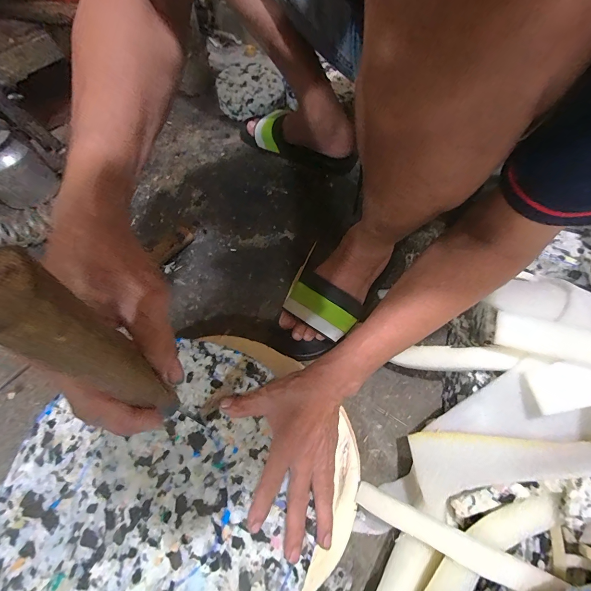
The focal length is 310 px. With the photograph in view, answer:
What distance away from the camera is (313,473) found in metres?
0.318

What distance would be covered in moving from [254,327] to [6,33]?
649mm

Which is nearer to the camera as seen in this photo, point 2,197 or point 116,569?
point 116,569

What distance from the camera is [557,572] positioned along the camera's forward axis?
33.3 cm

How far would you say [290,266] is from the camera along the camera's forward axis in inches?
21.98

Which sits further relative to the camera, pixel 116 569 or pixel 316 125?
pixel 316 125

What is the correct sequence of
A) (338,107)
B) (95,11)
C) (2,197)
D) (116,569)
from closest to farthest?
(95,11) < (116,569) < (338,107) < (2,197)

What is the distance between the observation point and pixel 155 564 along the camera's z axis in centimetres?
29.6

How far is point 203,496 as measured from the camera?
0.322 m

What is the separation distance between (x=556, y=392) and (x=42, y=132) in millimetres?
831

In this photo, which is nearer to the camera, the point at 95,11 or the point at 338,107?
the point at 95,11

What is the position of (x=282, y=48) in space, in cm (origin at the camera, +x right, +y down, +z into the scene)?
(-2.1, -39.6, 50.3)

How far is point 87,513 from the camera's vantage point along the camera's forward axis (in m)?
0.311

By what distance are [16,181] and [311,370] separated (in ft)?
2.002

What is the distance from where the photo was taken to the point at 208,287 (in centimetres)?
53.0

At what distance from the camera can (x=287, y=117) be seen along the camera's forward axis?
24.26 inches

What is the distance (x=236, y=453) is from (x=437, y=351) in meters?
0.293

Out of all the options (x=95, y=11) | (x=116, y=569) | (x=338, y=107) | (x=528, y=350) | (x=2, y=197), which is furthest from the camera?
(x=2, y=197)

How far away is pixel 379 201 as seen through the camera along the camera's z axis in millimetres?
245

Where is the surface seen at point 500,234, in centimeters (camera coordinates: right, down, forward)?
(18.1, -5.4, 27.7)

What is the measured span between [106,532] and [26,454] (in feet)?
0.400

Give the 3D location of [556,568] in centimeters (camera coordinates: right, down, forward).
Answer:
(28.0, 29.3, 33.6)

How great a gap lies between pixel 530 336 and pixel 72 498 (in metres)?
0.541
